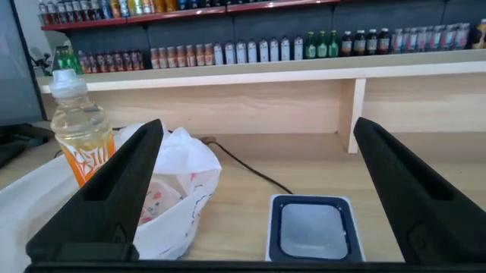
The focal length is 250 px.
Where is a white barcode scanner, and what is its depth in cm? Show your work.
Position in the image: (315, 227)
Opposite edges: (268, 227), (356, 230)
Size in the image = √((356 - 268)² + (230 - 227)²) = 88 px
True size ≈ 9.2 cm
Depth = focal length × true size / size in the image = 250 × 9.2 / 88 = 26.1 cm
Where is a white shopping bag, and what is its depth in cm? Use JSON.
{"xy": [178, 178], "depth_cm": 40.0}
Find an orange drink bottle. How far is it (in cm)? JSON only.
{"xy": [80, 130], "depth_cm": 32.1}
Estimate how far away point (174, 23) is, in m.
2.043
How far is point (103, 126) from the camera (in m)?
0.346
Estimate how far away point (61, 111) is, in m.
0.317
